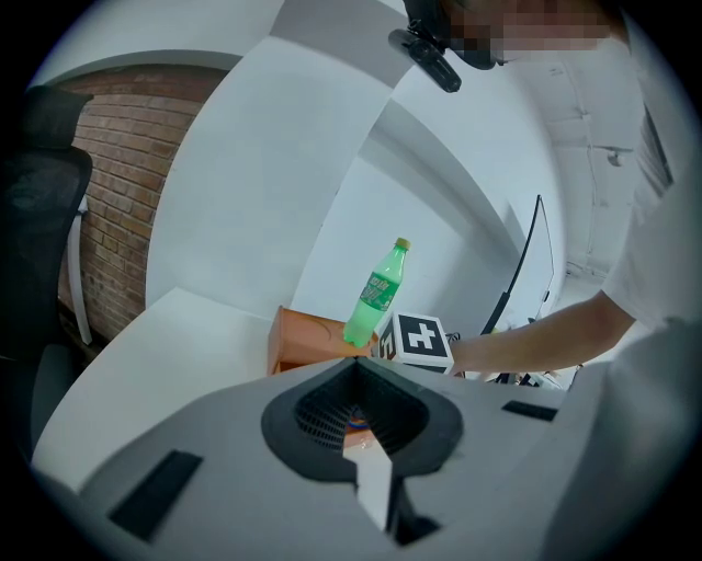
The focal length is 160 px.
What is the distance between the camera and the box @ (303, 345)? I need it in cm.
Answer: 26.2 centimeters
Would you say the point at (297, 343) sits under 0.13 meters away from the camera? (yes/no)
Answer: No
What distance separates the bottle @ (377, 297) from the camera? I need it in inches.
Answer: 12.0 inches
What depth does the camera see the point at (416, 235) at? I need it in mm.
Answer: 690 millimeters
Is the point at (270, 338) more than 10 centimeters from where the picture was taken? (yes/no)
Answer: Yes
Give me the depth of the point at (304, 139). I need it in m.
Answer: 0.299 meters
